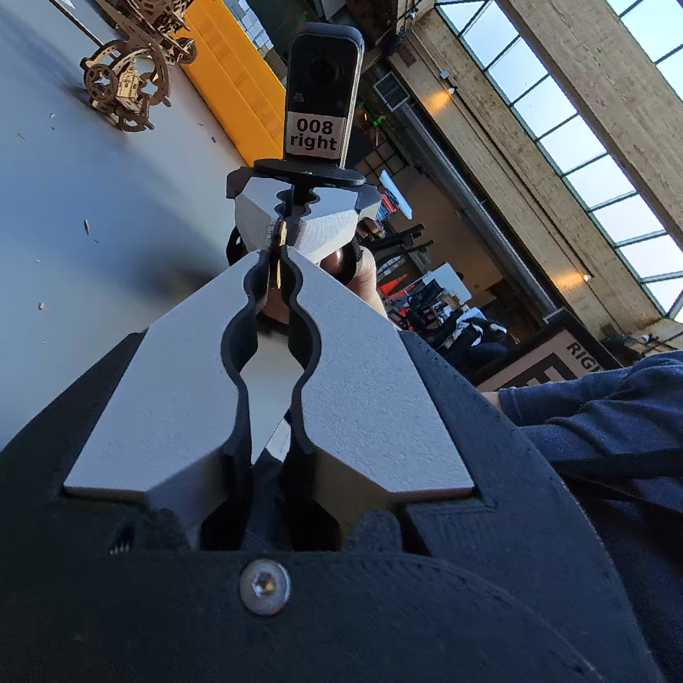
- Which one is more distant from the lens: the point at (341, 108) or the point at (633, 128)? Answer in a sentence.
- It would be the point at (633, 128).
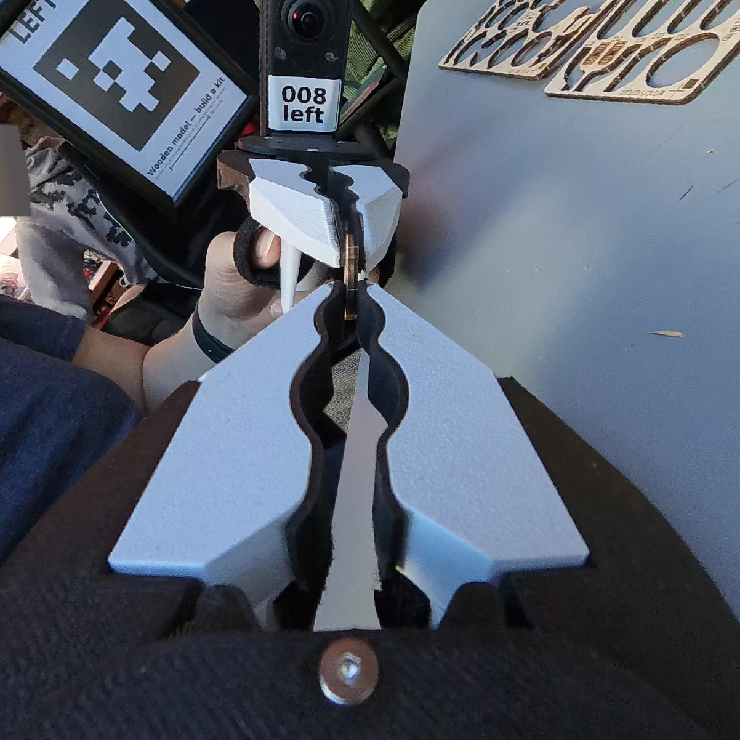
- Which one is more distant from the lens: the point at (245, 64) or the point at (153, 26)? Answer in a sentence.
- It would be the point at (245, 64).
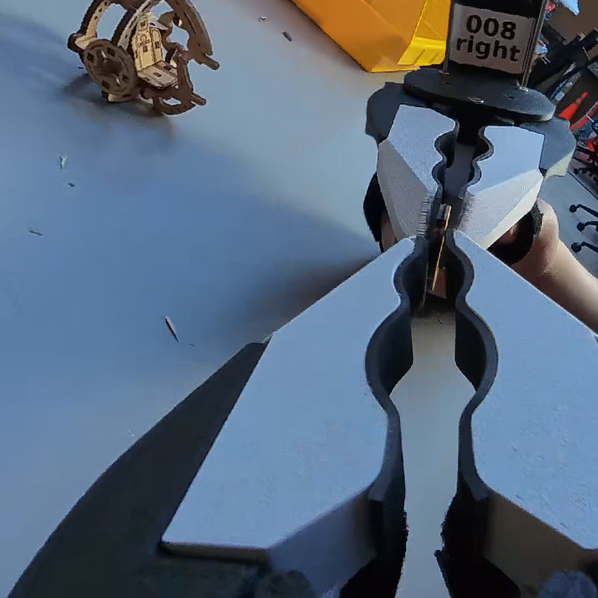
- Which one is more distant from the lens: the point at (390, 573) or the point at (509, 296)? Answer in a sentence.
- It would be the point at (390, 573).
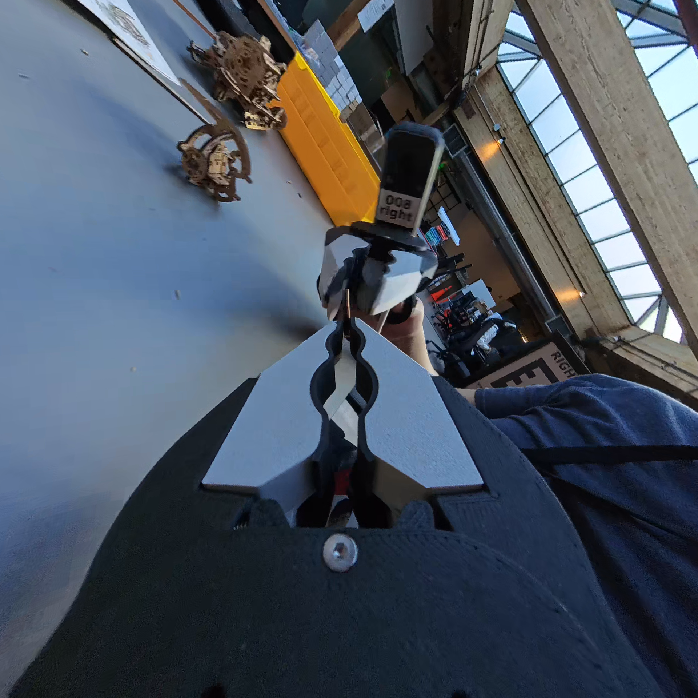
- Which one is more distant from the lens: the point at (183, 166) or the point at (282, 88)? Answer in a sentence.
- It would be the point at (282, 88).
